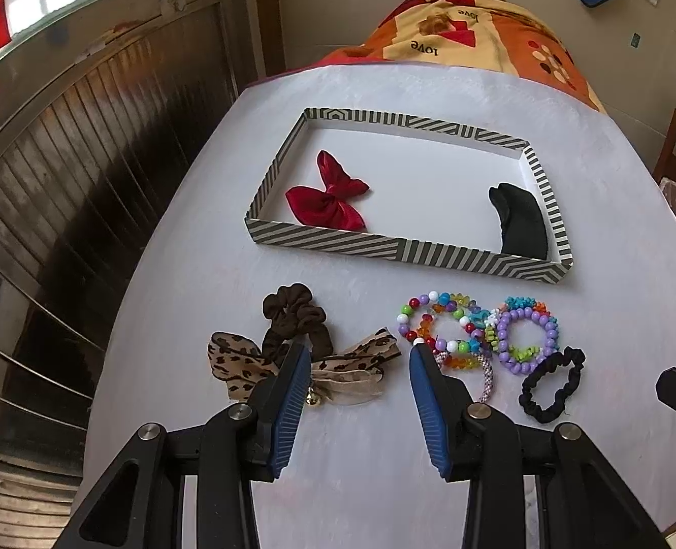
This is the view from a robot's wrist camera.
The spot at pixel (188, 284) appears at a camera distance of 29.2 centimetres.
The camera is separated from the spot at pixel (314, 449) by 21.0 centimetres.
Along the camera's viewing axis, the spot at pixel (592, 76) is 55.1 centimetres out.
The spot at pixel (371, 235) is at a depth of 26.9 centimetres.
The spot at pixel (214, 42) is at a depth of 48.9 centimetres.
